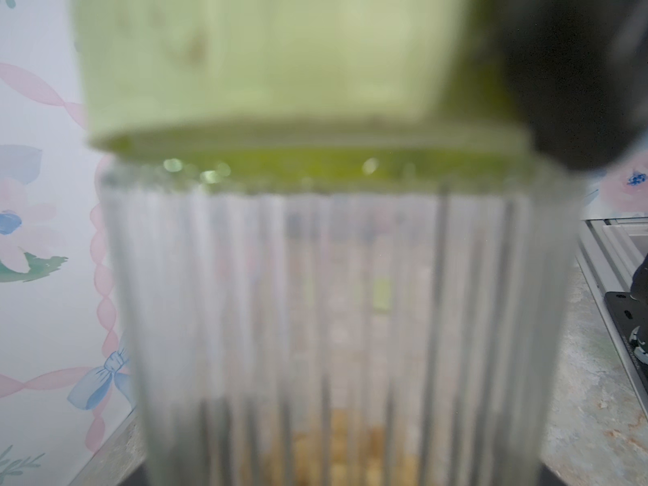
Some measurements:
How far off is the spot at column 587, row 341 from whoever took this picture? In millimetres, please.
approx. 352 mm
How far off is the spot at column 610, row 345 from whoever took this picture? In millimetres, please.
approx. 338 mm
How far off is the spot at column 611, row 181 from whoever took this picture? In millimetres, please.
approx. 480 mm
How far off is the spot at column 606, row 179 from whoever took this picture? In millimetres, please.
approx. 481 mm
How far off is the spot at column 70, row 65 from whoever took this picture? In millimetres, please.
approx. 466 mm
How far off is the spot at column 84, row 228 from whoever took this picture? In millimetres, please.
approx. 475 mm
